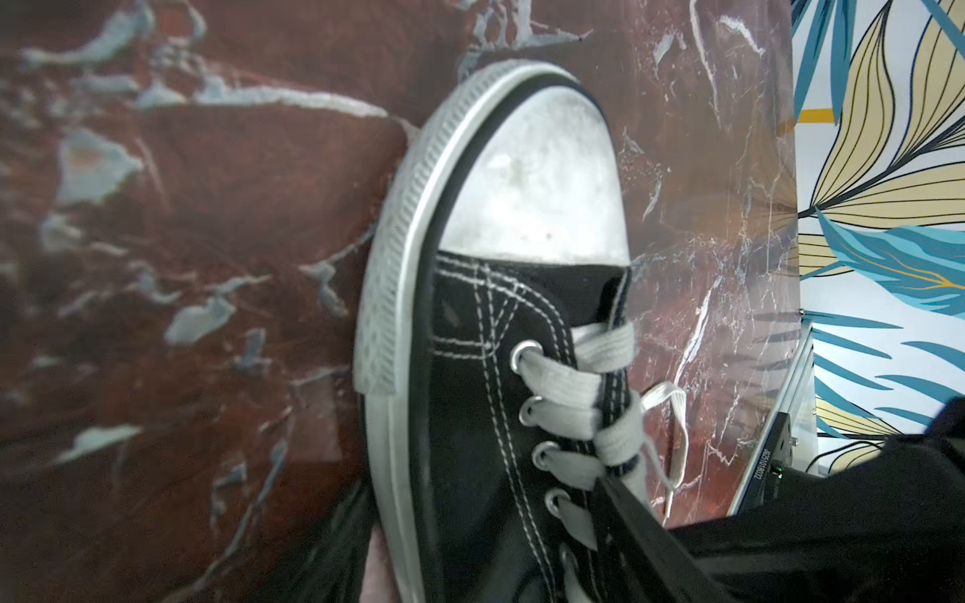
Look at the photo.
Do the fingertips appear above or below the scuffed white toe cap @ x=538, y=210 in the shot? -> Below.
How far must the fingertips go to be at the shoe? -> 0.042 meters.
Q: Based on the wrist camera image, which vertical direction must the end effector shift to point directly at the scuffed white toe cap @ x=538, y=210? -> Up.
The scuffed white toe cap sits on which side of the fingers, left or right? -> Right.
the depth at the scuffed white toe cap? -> 0.087 meters.
